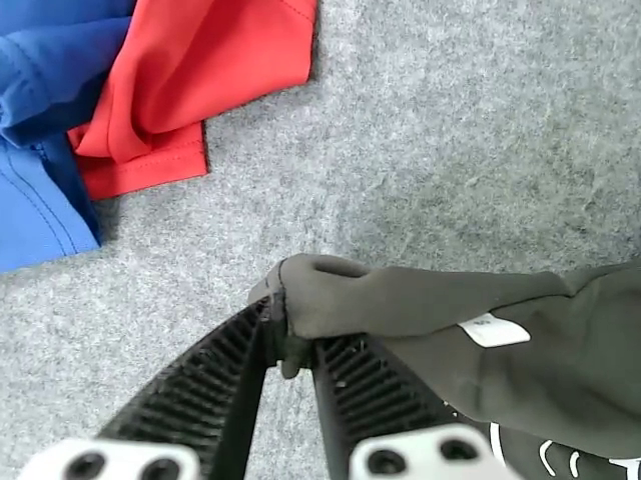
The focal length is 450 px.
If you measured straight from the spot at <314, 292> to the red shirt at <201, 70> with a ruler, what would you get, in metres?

0.127m.

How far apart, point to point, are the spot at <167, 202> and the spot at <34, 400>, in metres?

0.136m.

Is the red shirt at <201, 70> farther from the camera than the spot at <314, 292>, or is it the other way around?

The red shirt at <201, 70>.

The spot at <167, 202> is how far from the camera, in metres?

0.238m.

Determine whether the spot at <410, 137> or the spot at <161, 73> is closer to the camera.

The spot at <161, 73>.

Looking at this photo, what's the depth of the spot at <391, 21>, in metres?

0.220m.

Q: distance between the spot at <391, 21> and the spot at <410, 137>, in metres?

0.056m.

